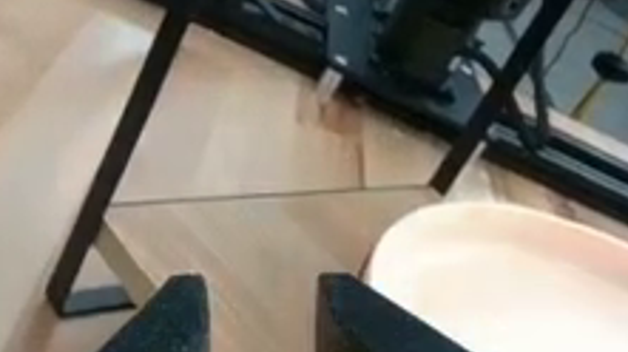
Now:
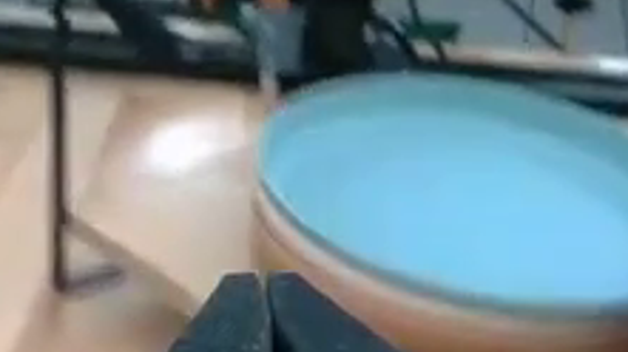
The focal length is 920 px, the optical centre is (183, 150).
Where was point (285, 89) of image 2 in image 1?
[346, 95]
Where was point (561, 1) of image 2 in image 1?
[599, 62]
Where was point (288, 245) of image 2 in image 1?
out of view
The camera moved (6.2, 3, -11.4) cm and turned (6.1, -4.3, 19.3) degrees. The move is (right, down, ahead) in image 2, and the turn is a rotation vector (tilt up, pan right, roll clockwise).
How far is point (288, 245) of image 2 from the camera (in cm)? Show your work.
Same point in image 1: out of view, so can't triangulate
Depth by eye ≈ 33.9 cm
